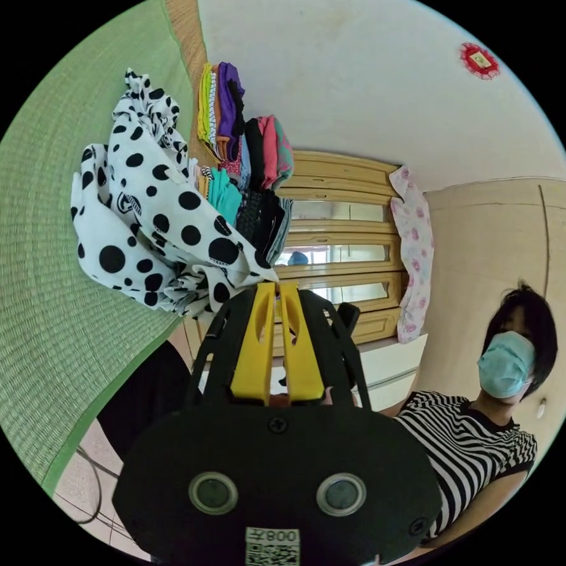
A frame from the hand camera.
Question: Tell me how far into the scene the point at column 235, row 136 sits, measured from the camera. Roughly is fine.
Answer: 0.49 meters.

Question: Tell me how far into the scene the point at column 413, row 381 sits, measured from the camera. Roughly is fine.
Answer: 1.78 meters.

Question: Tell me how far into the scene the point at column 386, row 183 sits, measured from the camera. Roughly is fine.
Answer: 1.35 meters.

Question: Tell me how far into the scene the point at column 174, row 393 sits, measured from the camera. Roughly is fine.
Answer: 0.22 meters.

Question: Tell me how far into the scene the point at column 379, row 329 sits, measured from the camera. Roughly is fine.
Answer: 1.58 meters.

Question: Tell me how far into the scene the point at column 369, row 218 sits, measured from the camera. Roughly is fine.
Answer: 1.41 meters.

